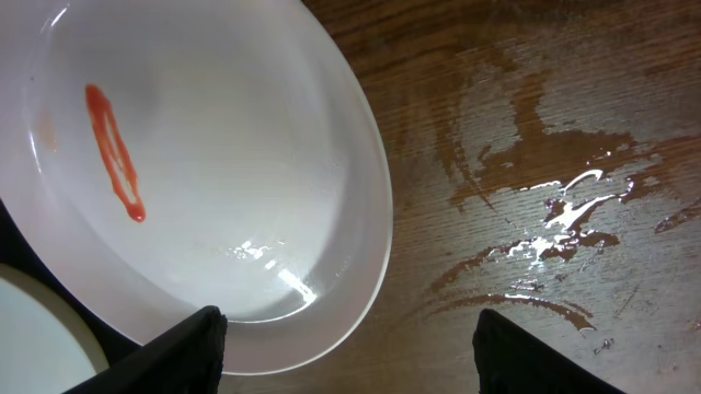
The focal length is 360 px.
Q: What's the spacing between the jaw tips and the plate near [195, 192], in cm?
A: around 11.5 centimetres
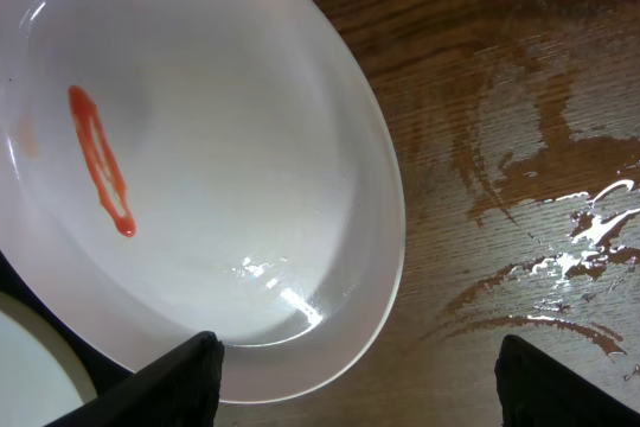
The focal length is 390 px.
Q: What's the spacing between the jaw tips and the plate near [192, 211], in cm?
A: around 11.2 centimetres
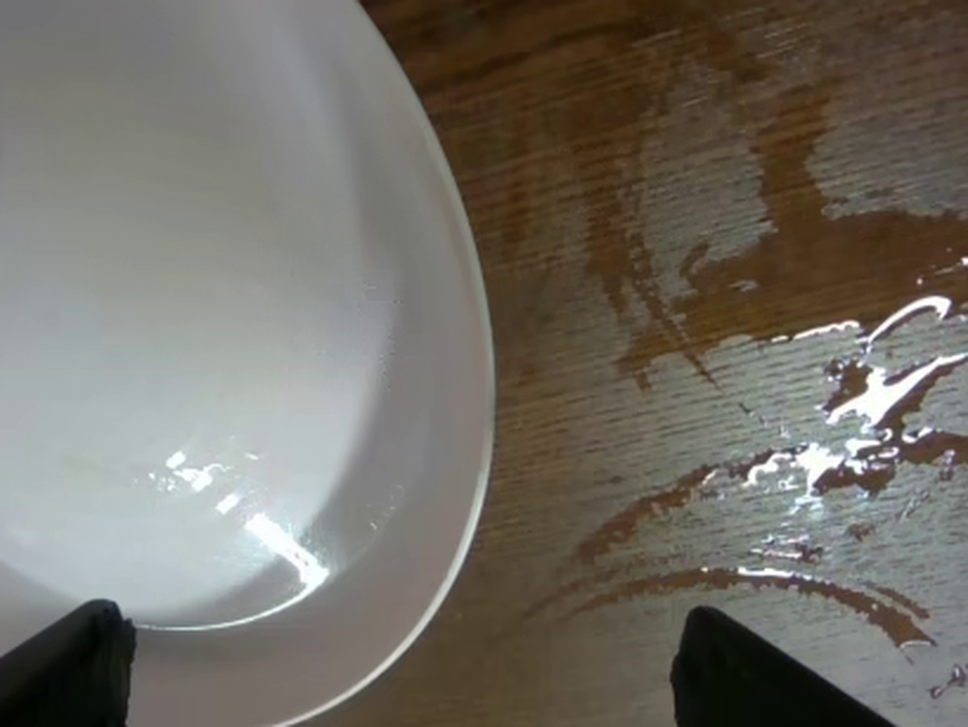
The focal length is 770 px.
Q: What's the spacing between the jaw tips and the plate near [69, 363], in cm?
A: around 11.4 centimetres
